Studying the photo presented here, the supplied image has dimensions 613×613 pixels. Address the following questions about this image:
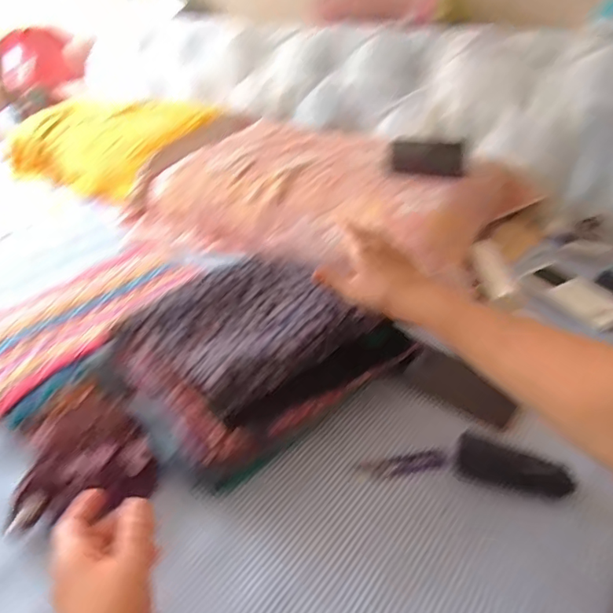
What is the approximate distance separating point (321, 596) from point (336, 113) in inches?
38.69

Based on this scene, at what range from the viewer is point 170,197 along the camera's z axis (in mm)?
1016

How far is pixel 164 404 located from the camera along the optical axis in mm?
522

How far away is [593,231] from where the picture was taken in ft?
2.82

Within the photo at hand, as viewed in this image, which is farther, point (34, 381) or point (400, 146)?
point (400, 146)

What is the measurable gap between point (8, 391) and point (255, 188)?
1.732ft

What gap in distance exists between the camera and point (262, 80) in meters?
1.20

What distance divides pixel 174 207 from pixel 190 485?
2.179ft

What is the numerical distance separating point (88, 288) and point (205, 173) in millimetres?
401

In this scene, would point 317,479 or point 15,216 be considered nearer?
point 317,479

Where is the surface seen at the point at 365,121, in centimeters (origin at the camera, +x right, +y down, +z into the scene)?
(12.9, -40.9, 112.3)

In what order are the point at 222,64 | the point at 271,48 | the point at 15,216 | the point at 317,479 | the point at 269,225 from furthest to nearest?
the point at 222,64, the point at 271,48, the point at 15,216, the point at 269,225, the point at 317,479

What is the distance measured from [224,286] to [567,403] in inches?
15.31

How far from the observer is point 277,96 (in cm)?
116.9

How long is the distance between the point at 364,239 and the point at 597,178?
549 millimetres

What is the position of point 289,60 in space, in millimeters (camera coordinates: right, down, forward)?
(-38, -558, 1153)

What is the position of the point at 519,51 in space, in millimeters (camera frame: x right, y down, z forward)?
(398, -476, 949)

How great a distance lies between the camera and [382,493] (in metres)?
0.52

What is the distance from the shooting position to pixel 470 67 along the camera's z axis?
3.284 ft

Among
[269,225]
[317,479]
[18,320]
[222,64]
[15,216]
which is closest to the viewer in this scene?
[317,479]

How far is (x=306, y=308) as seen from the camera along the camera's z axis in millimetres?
570

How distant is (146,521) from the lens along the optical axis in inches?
13.94

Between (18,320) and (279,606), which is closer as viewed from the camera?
(279,606)
